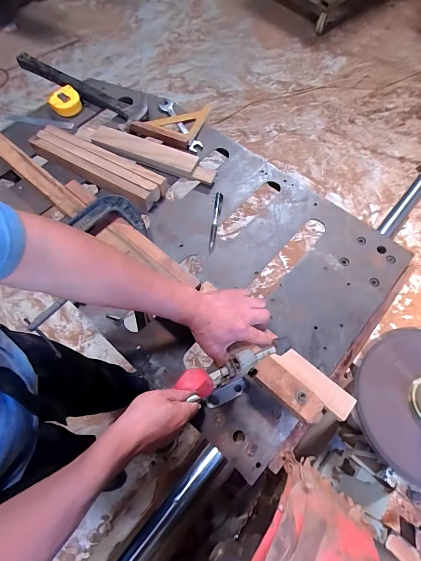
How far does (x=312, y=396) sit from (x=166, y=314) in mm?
250

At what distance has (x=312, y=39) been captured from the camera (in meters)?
2.117

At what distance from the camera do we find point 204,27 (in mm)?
2085

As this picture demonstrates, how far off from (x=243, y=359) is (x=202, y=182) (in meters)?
0.441

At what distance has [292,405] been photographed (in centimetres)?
46.3

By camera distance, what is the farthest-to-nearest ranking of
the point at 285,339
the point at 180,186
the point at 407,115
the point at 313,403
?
the point at 407,115 > the point at 180,186 > the point at 313,403 > the point at 285,339

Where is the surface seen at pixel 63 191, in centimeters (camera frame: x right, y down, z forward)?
(-28.8, -17.4, 61.3)

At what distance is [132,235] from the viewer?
571mm

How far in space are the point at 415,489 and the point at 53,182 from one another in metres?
0.809

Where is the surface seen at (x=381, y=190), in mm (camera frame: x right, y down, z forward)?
(942, -495, 1724)

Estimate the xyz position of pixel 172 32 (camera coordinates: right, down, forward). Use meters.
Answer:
(-0.261, -1.688, 2.129)

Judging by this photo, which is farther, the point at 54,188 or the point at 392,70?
the point at 392,70

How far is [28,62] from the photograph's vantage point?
2.535ft

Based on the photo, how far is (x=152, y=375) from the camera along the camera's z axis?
1.684ft

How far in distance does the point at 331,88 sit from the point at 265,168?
1765mm

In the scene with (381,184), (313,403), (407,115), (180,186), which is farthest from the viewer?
(407,115)

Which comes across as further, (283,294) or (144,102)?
(144,102)

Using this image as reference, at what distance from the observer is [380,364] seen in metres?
0.557

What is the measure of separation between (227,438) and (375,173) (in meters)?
1.760

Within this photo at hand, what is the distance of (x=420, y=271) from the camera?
1.501 m

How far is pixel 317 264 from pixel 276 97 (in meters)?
1.766

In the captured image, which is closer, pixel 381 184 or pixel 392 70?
pixel 381 184

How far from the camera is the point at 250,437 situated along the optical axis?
0.482 m
